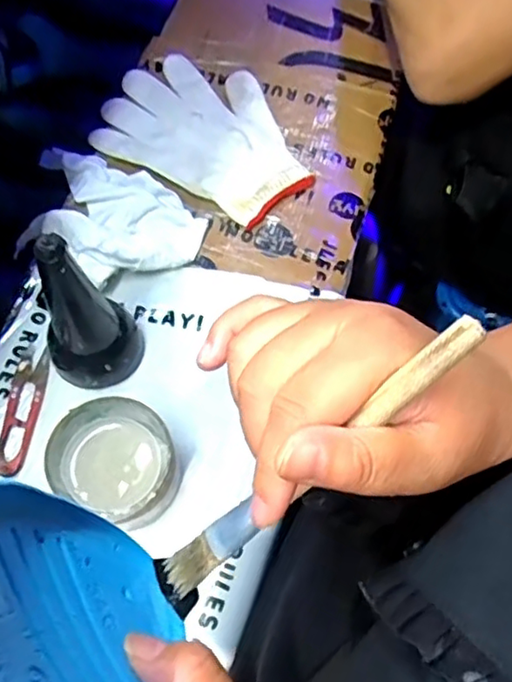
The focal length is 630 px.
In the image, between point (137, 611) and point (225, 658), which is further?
point (225, 658)

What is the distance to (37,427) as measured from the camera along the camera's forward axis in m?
0.472

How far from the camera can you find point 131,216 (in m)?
0.547

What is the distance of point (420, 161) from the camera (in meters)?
0.685

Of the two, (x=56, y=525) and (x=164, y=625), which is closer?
(x=56, y=525)

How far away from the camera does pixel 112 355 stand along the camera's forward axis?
1.542 feet

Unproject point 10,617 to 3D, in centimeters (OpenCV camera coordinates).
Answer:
(-6.8, 7.6, 16.9)

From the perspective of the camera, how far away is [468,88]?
534 millimetres

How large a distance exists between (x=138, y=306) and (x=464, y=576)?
1.227 ft

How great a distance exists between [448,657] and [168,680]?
9.6cm

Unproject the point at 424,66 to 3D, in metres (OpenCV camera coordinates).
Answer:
(0.136, -0.218, 0.524)

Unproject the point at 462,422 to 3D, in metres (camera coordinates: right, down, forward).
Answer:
(0.074, 0.029, 0.218)

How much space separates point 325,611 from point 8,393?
30.4cm

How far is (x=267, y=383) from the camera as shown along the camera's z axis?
217 millimetres

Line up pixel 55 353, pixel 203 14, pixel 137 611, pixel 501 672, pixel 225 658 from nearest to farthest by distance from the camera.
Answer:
pixel 501 672 → pixel 137 611 → pixel 225 658 → pixel 55 353 → pixel 203 14

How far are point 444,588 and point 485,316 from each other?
0.650m

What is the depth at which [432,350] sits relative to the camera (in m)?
0.197

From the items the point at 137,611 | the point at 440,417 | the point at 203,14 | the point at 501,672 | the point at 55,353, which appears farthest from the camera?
the point at 203,14

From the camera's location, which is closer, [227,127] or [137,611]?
[137,611]

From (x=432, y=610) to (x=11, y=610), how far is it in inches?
5.04

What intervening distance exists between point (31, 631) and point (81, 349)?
0.294 metres

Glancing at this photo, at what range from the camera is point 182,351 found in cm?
51.0

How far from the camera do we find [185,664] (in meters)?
0.209
